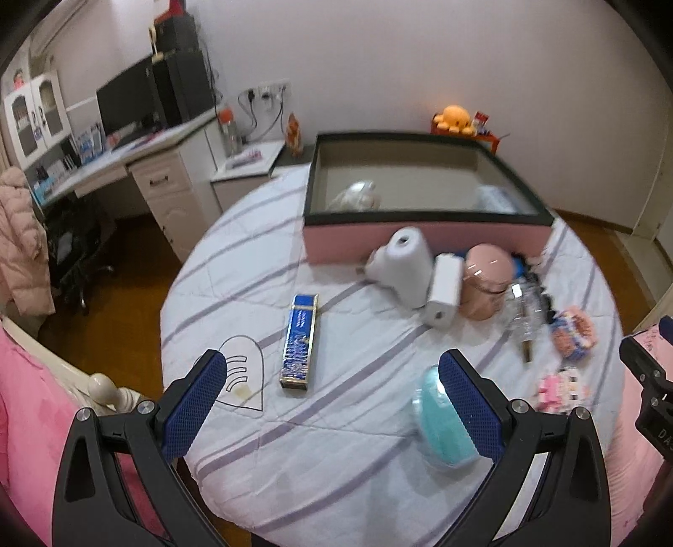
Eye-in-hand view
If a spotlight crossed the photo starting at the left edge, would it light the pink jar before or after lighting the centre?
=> after
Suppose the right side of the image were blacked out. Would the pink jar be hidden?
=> yes
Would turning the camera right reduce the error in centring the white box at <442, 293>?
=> yes
